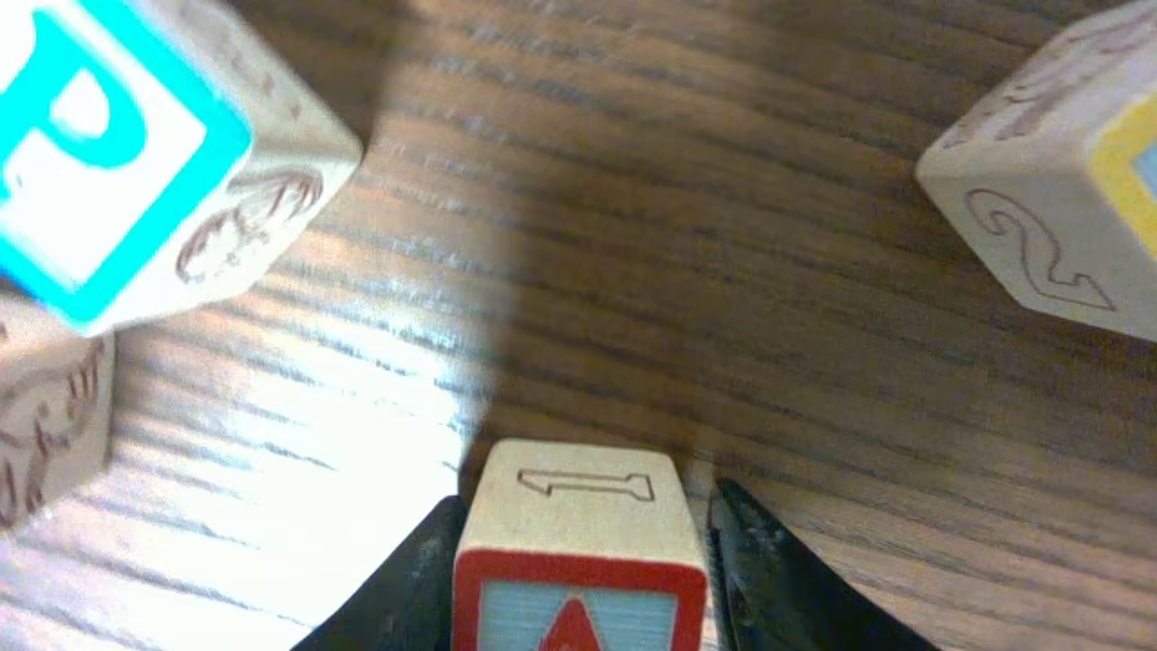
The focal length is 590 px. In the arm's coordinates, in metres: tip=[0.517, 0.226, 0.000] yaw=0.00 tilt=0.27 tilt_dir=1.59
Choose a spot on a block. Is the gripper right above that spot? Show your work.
Block: pixel (581, 572)
Spot straight below the gripper: (571, 538)
Offset right in the picture: about 0.001 m
Offset up in the picture: about 0.009 m, after correcting for the viewing angle (in raw pixels, the point is below the landing spot)
Picture right, in the arm's axes = (cos(yaw), sin(yaw)) = (cos(0.00), sin(0.00)) = (1.000, 0.000)
Picture up, in the arm's axes = (-sin(yaw), cos(yaw)) = (0.000, 1.000)
Move = offset right * picture right + offset up * picture up = 0.001 * (1.000, 0.000) + 0.009 * (0.000, 1.000) = (0.001, 0.009) m
Target = tip + move = (0.517, 0.226) + (0.001, 0.009) = (0.518, 0.235) m
Length of the move = sqrt(0.001^2 + 0.009^2) = 0.009 m
Lined up (within 0.02 m)? 0.009 < 0.02, so yes
